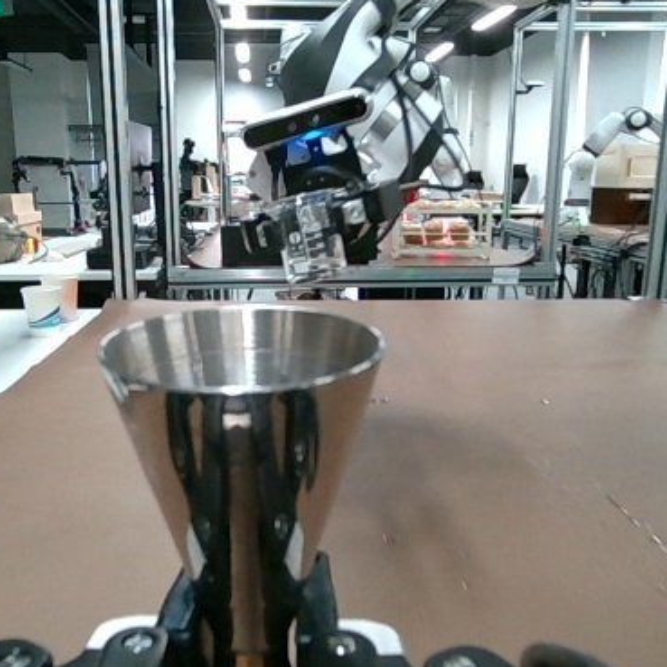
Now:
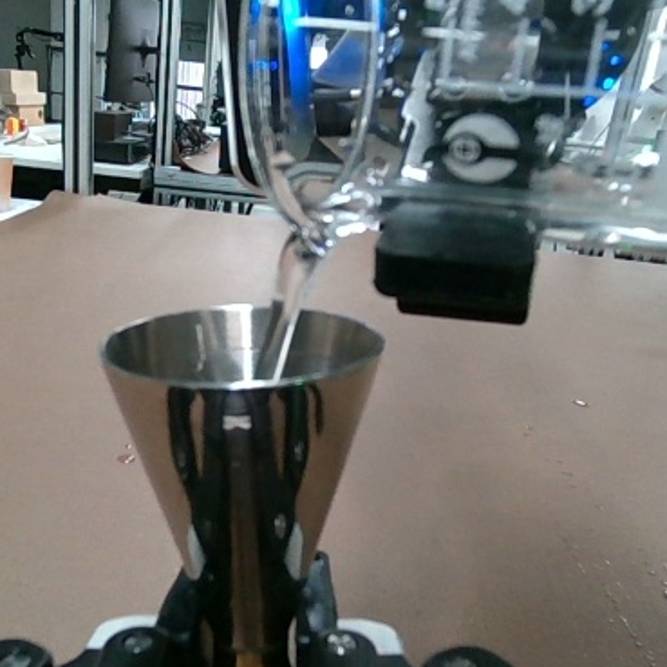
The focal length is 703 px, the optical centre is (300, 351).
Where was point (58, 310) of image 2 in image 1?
hidden
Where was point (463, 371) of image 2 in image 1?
[465, 392]
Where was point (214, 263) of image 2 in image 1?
hidden
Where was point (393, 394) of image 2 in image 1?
[421, 411]
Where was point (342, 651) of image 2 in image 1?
on the gripper
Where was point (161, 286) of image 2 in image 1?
hidden
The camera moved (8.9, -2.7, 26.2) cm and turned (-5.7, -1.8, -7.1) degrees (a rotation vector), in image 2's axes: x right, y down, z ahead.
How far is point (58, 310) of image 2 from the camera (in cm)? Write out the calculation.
Match in image 1: hidden, so can't triangulate
Depth ~ 65.9 cm
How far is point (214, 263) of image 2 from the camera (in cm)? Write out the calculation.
Match in image 1: hidden, so can't triangulate
Depth ~ 89.4 cm
